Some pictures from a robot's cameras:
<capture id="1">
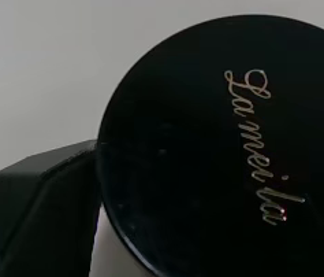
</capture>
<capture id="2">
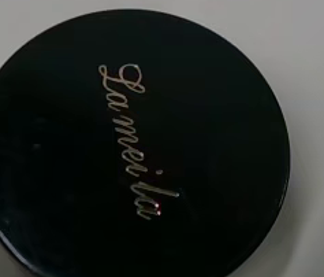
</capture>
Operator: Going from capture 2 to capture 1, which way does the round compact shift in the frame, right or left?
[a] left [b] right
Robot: b
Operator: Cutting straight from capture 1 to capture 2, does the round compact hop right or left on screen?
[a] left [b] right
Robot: a
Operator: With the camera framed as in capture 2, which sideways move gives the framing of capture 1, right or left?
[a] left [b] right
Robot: a
